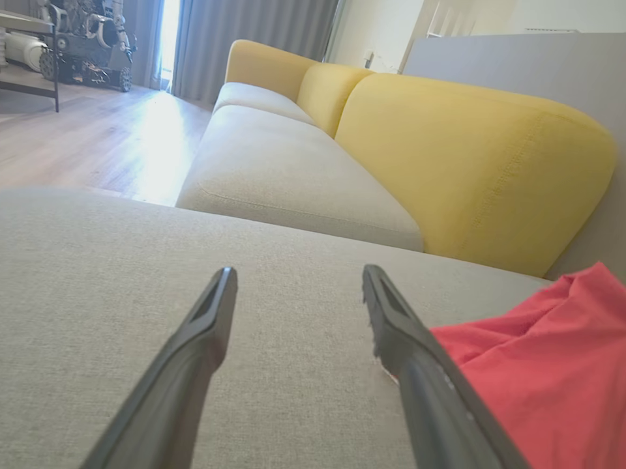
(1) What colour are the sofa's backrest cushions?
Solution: The backrest cushions are yellow.
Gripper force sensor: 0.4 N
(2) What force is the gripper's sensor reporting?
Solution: The gripper's force sensor is reporting 0.4 N.
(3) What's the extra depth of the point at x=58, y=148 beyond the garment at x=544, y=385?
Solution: 112.9 centimetres
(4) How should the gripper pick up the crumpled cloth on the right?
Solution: Pinch a raised fold of the cloth between the fingers and lift it slowly so it doesn't snag.
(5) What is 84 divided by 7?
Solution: It's 12.
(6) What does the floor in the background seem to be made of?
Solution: It seems to be made of wood or wood-look laminate planks.
